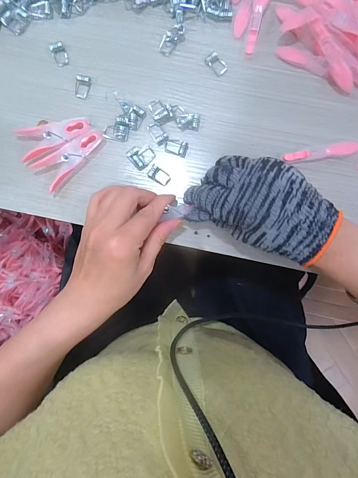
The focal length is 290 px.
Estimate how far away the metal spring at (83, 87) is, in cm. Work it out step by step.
Opposite edges: (83, 75), (83, 100)
Real span: about 2.6 cm
Span in pixels = 100 - 75 = 25 px
Depth = focal length * real span / span in pixels = 290 * 2.6 / 25 = 30.2 cm
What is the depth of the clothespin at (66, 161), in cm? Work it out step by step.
Opposite edges: (39, 170), (91, 130)
Real span: about 6.9 cm
Span in pixels = sqrt((91 - 39)^2 + (170 - 130)^2) = 66 px
Depth = focal length * real span / span in pixels = 290 * 6.9 / 66 = 30.3 cm
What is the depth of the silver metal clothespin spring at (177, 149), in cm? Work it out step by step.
Opposite edges: (165, 143), (187, 151)
Real span: about 2.4 cm
Span in pixels = sqrt((187 - 165)^2 + (151 - 143)^2) = 23 px
Depth = focal length * real span / span in pixels = 290 * 2.4 / 23 = 30.3 cm
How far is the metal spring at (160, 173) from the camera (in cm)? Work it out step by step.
Opposite edges: (148, 169), (168, 182)
Real span: about 2.5 cm
Span in pixels = sqrt((168 - 148)^2 + (182 - 169)^2) = 24 px
Depth = focal length * real span / span in pixels = 290 * 2.5 / 24 = 30.2 cm
